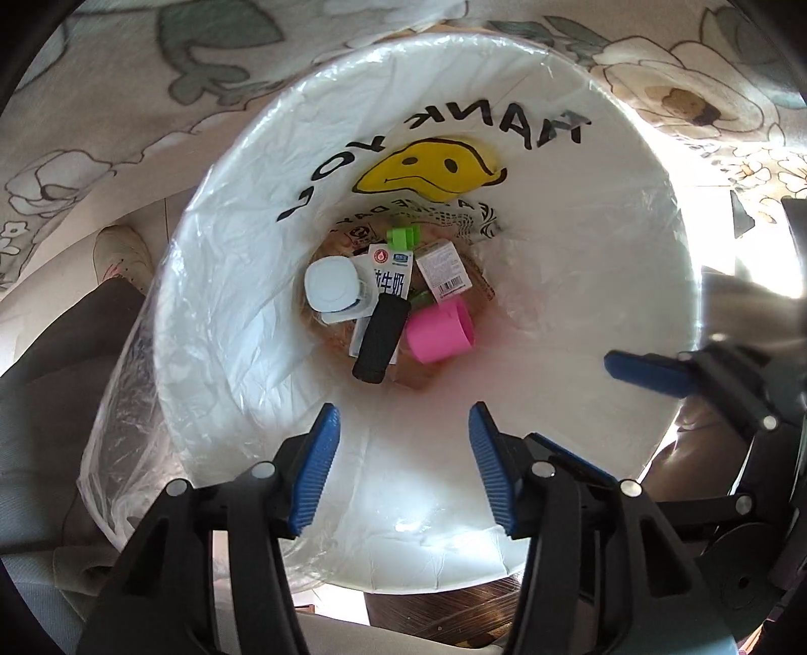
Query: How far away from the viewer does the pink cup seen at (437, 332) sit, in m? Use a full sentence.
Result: Relative to the camera, the pink cup seen at (437, 332) sits at a depth of 0.304 m.
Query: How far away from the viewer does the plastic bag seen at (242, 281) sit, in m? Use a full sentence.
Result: Relative to the camera, the plastic bag seen at (242, 281) sits at a depth of 0.108 m.
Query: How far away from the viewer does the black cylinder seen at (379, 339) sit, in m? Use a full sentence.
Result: Relative to the camera, the black cylinder seen at (379, 339) sits at a depth of 0.302 m.
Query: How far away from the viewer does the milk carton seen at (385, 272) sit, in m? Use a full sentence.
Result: Relative to the camera, the milk carton seen at (385, 272) sits at a depth of 0.304 m.
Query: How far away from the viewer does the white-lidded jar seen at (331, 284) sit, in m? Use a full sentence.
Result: Relative to the camera, the white-lidded jar seen at (331, 284) sits at a depth of 0.249 m.
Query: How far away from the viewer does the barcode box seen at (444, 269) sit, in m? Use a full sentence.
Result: Relative to the camera, the barcode box seen at (444, 269) sits at a depth of 0.314 m.
